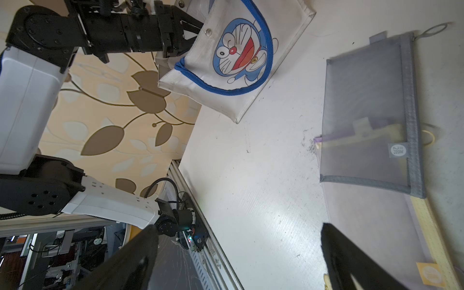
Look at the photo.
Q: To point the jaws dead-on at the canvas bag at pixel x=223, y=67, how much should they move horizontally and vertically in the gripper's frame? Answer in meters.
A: To line the gripper up with the canvas bag at pixel x=223, y=67 in its own frame, it should move 0.03 meters left and 0.07 meters up.
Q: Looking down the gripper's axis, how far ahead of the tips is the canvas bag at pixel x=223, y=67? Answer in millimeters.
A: About 321 millimeters along the axis.
